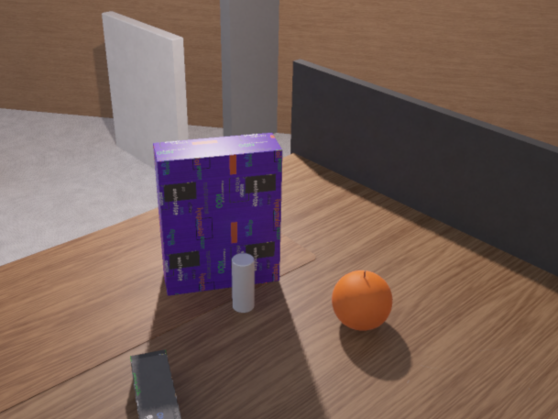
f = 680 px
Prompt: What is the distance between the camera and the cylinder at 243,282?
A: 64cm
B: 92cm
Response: B: 92cm

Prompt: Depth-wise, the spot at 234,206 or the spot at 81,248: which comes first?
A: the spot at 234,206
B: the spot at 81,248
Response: A: the spot at 234,206

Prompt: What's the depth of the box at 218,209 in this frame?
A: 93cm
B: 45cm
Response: A: 93cm

